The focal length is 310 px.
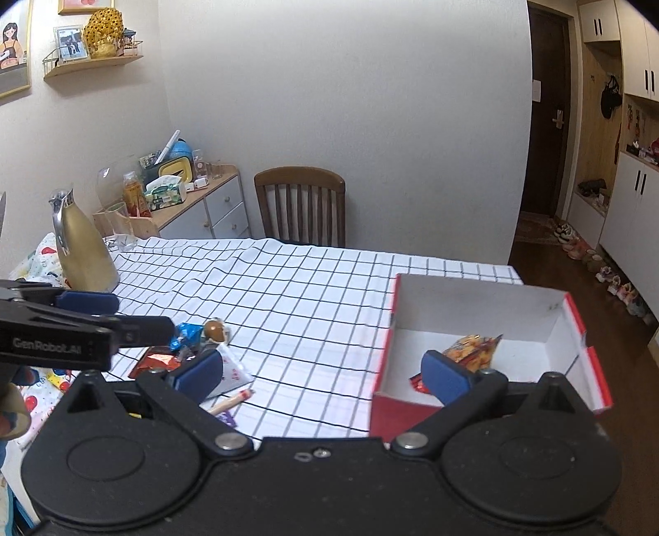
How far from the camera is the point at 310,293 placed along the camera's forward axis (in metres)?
0.573

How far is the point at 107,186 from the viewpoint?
0.835m

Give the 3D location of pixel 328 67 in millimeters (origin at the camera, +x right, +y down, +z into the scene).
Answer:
(17, -833, 984)

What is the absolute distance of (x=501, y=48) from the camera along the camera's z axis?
757mm

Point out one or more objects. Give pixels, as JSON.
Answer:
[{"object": "clear glass", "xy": [122, 233]}, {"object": "red foil packet", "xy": [155, 363]}]

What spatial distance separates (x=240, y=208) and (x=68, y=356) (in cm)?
132.6

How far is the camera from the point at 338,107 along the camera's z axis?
1.073m

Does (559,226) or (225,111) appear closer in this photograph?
(225,111)

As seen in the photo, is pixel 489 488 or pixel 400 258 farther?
pixel 400 258

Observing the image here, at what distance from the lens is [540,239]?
210.9 centimetres

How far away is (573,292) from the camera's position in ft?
5.142

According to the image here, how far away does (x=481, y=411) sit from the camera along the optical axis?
6.7cm

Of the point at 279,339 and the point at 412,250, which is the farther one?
the point at 412,250

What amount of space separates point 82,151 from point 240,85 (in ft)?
2.318

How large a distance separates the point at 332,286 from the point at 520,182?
102.3 centimetres

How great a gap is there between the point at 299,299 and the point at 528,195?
2.843 meters

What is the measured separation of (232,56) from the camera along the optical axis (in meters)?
1.008

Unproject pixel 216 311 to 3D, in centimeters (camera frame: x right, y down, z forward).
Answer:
(-20.1, 5.6, 55.1)
